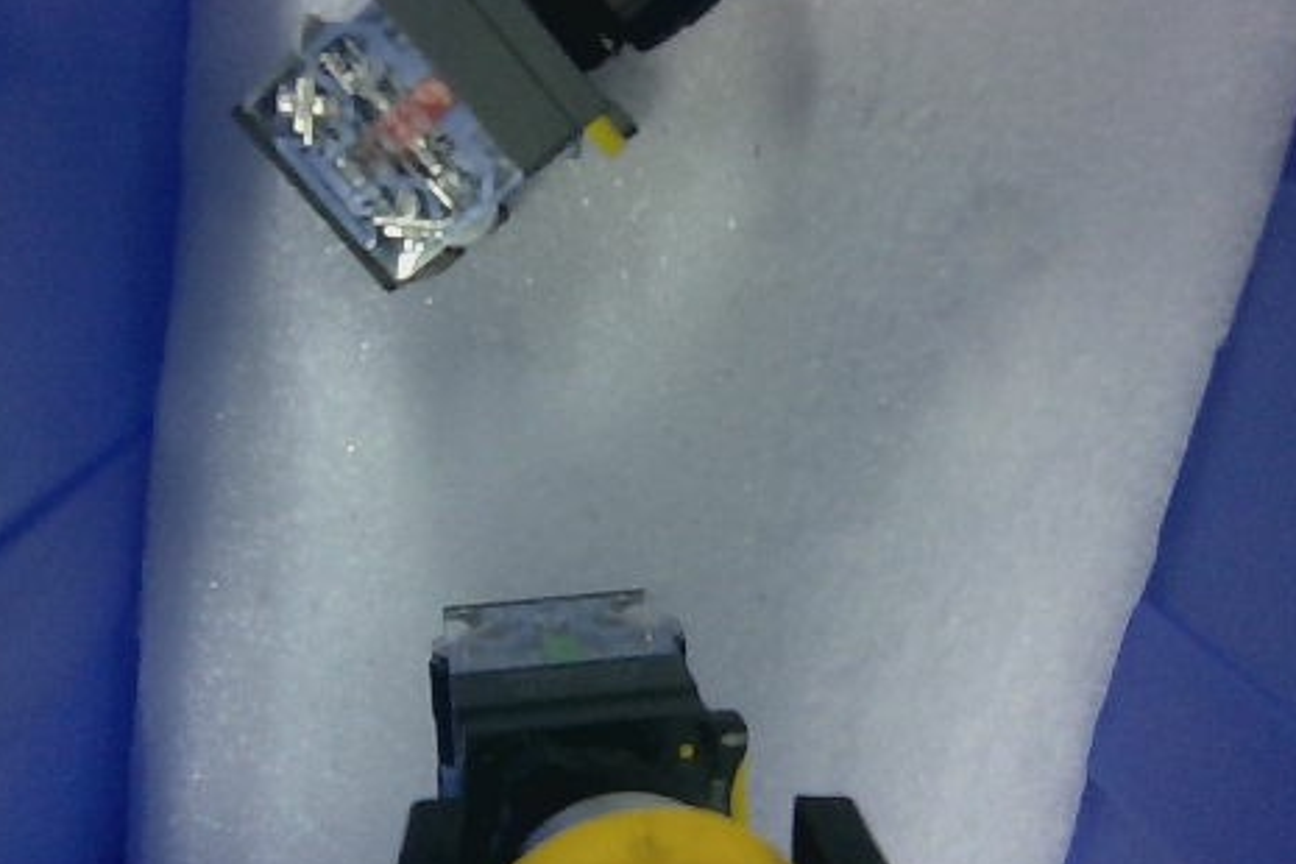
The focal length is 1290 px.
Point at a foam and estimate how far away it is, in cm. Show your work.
Position in the image: (834, 369)
Endpoints: (171, 342), (1188, 425)
Span in the image = √((1188 − 171)² + (425 − 342)²) = 1020 px
Real span ≈ 16.6 cm
Distance from the camera = focal length × real span / span in the image = 1290 × 16.6 / 1020 = 21.0 cm
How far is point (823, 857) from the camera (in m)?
0.138
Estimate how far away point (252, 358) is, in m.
0.208
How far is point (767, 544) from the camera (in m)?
0.215
